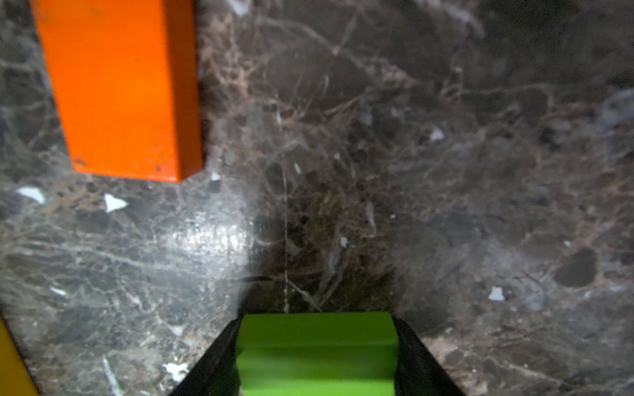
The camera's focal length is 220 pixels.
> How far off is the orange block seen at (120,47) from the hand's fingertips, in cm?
My estimate: 10.5 cm.
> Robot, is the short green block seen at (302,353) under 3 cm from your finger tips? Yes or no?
yes
